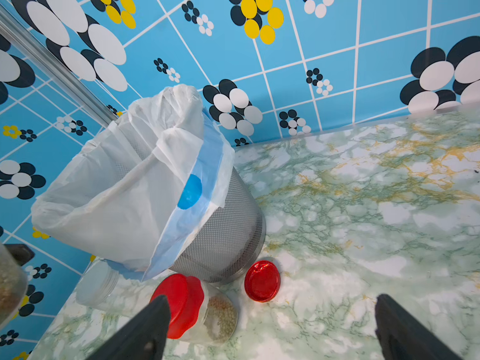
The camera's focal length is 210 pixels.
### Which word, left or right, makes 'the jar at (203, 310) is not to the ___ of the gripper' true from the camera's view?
Right.

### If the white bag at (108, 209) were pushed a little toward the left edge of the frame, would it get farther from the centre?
Yes.

